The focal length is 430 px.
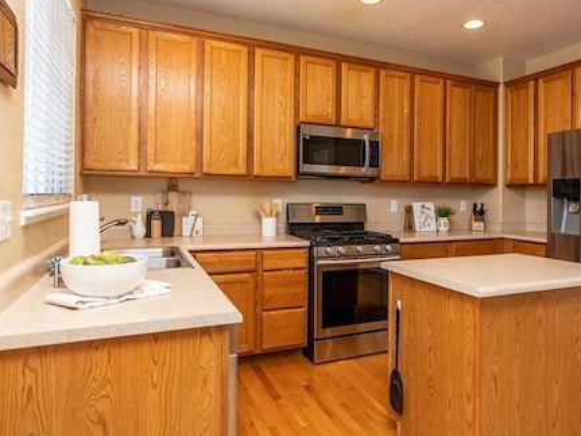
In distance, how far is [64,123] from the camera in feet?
7.63

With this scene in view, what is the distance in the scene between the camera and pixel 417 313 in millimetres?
1895

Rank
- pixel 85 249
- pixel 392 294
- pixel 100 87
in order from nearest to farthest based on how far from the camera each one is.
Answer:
pixel 85 249, pixel 392 294, pixel 100 87

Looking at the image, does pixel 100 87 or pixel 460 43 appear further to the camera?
pixel 460 43

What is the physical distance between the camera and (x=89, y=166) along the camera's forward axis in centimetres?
291

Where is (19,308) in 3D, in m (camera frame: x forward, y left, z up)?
(1.22, 0.72, -0.24)

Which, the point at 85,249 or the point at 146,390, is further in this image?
the point at 85,249

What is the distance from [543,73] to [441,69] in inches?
37.8

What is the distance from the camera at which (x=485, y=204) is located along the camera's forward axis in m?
4.38

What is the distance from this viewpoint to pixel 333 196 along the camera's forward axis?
391cm

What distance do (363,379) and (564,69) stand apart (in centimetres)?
304

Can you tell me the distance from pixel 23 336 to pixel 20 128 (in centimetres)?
75

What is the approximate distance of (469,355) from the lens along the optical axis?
160 cm

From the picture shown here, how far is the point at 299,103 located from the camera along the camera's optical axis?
134 inches

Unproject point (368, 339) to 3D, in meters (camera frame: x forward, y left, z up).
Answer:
(3.29, -0.60, -0.92)

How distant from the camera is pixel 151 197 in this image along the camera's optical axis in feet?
11.1

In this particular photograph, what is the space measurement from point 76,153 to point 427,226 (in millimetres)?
3047

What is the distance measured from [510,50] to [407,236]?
2077mm

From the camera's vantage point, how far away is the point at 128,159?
3.00 m

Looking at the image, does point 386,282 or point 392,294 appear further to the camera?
point 386,282

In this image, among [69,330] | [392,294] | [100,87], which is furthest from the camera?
[100,87]

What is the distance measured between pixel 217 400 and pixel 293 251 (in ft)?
6.55

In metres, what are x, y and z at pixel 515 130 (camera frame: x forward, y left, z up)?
(4.02, -2.17, 0.84)
